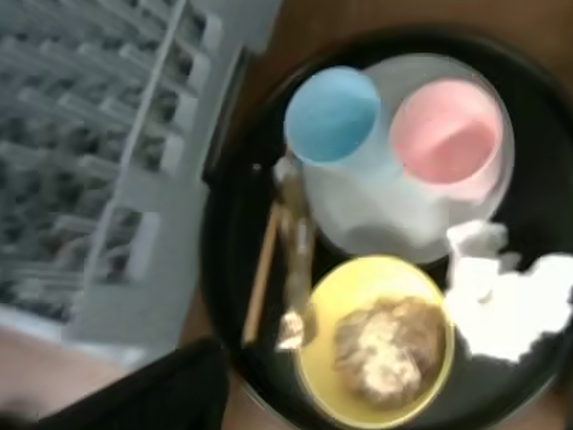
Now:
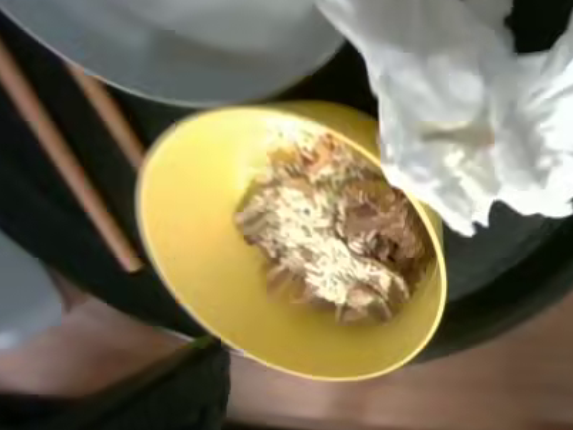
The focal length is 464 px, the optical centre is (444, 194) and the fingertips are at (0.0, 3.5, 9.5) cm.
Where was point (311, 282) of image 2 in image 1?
[365, 368]
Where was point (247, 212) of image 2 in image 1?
[344, 324]
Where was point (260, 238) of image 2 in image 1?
[344, 341]
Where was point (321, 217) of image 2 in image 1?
[390, 333]
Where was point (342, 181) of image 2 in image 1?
[410, 319]
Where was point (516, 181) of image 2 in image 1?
[498, 328]
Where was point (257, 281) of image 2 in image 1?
[330, 365]
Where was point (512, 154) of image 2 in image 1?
[499, 312]
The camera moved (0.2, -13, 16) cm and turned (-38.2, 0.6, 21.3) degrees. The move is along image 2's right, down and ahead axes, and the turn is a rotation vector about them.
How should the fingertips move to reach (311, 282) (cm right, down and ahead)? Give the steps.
Same point in image 1: (365, 368)
Lens distortion: small
Without the rotation = (365, 368) rotated by (38.2, -0.6, -21.3) degrees = (372, 71)
Parallax in y = 71 - 282 = -211 px
Pixels from centre = 71 - 194 = -123 px
Depth = (focal length · move down - pixels from centre · move ahead) / parallax = (464 · (-13) - (-123) · 16) / (-211) = (-6032 - (-1968)) / (-211) = -4064 / (-211) = 19.3 cm
Right of the camera = (x - centre x) · depth / focal length = (311 - 444) · 19.3 / 464 = -5.5 cm
Down from the camera = (y - centre y) · depth / focal length = (282 - 194) · 19.3 / 464 = 3.7 cm
Offset = (right, down, depth) - fingertips = (-5.5, 3.7, 19.3) - (0.0, 3.5, 9.5) = (-5.5, 0.2, 9.8) cm
Between the fingers? no
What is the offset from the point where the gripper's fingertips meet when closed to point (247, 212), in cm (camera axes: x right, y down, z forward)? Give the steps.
Same point in image 1: (344, 324)
Lens distortion: small
Without the rotation = (344, 324) rotated by (38.2, -0.6, -21.3) degrees = (333, 40)
Parallax in y = 40 - 212 = -172 px
Pixels from centre = 40 - 194 = -154 px
Depth = (focal length · move down - pixels from centre · move ahead) / parallax = (464 · (-13) - (-154) · 16) / (-172) = (-6032 - (-2464)) / (-172) = -3568 / (-172) = 20.7 cm
Right of the camera = (x - centre x) · depth / focal length = (247 - 444) · 20.7 / 464 = -8.8 cm
Down from the camera = (y - centre y) · depth / focal length = (212 - 194) · 20.7 / 464 = 0.8 cm
Offset = (right, down, depth) - fingertips = (-8.8, 0.8, 20.7) - (0.0, 3.5, 9.5) = (-8.8, -2.7, 11.2) cm
Between the fingers? no
